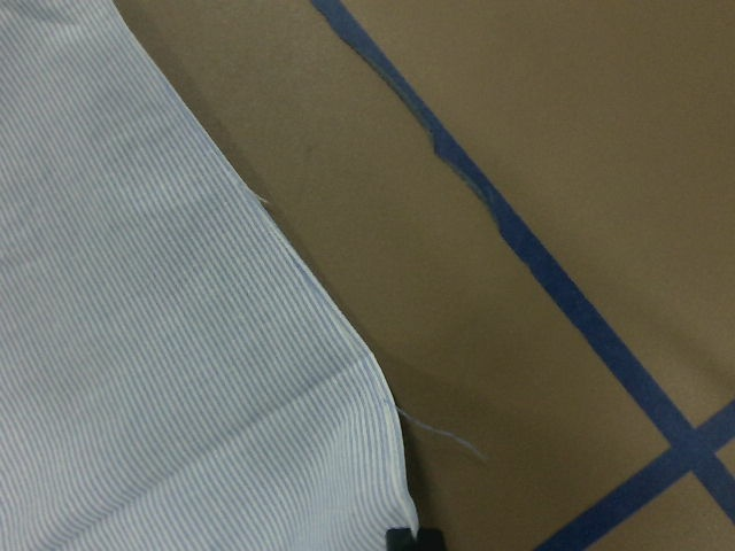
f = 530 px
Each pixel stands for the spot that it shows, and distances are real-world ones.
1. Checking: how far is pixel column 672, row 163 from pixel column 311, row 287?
roughly 14.4 cm
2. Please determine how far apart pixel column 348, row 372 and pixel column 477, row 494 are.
Around 6.4 cm, point to point.
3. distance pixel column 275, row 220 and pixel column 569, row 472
The distance is about 14.5 cm.
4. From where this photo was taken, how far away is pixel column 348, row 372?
Around 20.1 cm.
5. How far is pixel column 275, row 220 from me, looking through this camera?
Somewhere near 21.5 cm.
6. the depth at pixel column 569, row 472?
Roughly 19.0 cm from the viewpoint.
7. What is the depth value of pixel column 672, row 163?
About 19.9 cm.
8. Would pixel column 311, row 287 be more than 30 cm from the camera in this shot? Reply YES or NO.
NO
